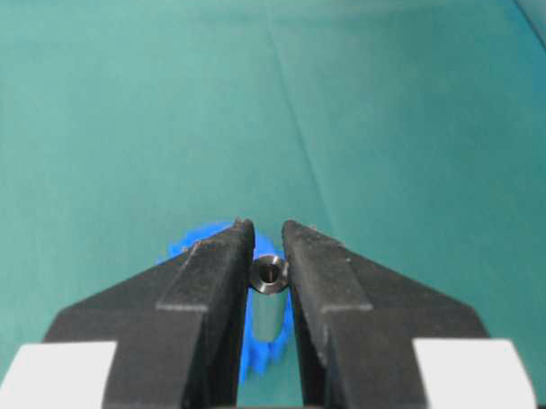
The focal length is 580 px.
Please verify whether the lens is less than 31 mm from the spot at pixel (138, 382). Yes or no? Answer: No.
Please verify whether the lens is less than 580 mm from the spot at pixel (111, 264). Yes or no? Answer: Yes.
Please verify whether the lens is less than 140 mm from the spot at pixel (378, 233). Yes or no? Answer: No.
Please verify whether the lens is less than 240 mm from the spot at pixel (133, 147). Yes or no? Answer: No.
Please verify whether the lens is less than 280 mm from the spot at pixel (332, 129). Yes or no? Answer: No.
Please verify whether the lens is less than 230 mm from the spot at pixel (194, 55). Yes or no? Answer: No.
